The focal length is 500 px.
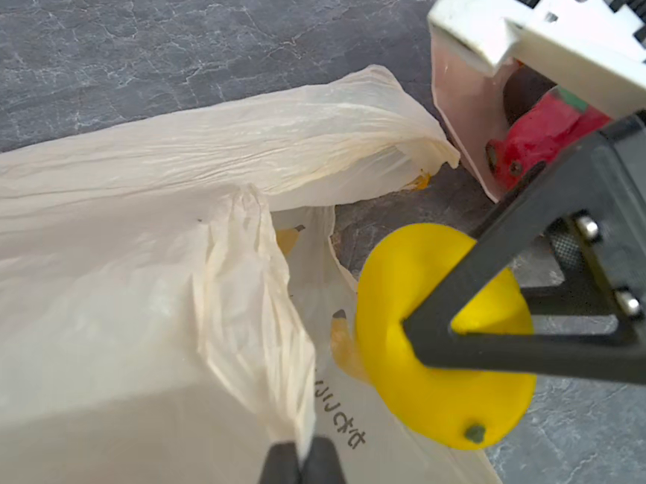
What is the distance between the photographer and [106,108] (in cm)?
35.1

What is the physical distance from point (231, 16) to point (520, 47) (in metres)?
0.308

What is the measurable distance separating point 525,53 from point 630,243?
81 mm

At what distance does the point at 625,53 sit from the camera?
0.578 feet

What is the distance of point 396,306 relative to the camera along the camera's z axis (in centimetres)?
18.7

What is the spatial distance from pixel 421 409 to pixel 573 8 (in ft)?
0.462

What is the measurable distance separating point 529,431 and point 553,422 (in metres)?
0.020

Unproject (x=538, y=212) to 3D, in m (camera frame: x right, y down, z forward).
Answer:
(0.061, -0.009, 0.150)

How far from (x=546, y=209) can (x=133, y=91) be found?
314mm

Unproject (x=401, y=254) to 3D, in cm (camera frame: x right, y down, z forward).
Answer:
(2.9, 0.3, 19.6)

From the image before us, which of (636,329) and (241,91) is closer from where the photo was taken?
(636,329)

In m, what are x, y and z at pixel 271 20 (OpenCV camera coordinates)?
(-0.047, -0.189, 0.436)

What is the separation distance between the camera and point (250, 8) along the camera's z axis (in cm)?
43.4

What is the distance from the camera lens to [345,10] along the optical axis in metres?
0.470

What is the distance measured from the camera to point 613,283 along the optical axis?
0.479 ft

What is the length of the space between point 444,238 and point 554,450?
218 mm

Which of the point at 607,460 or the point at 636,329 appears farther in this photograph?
the point at 607,460

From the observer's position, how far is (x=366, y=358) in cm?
19.4

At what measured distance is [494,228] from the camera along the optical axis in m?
0.157

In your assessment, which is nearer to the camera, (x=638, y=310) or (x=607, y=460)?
(x=638, y=310)

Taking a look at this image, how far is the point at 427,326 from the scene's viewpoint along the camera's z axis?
170 mm
